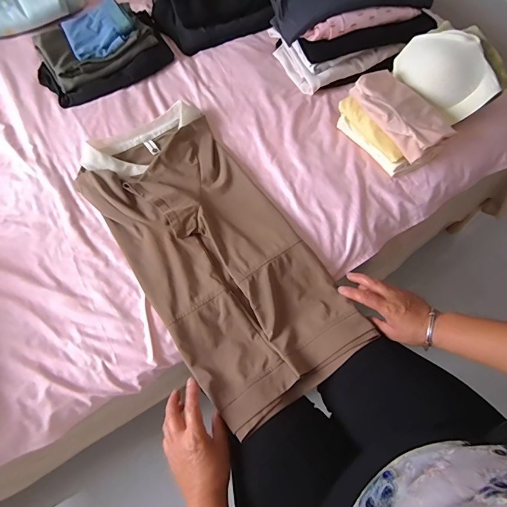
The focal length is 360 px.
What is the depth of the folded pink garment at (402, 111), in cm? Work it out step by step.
Endpoints: (368, 73), (433, 146)
Real span: about 18.2 cm
Apparent span = sqrt((433 - 368)^2 + (146 - 73)^2) = 98 px
Depth = focal length * real span / apparent span = 360 * 18.2 / 98 = 66.9 cm
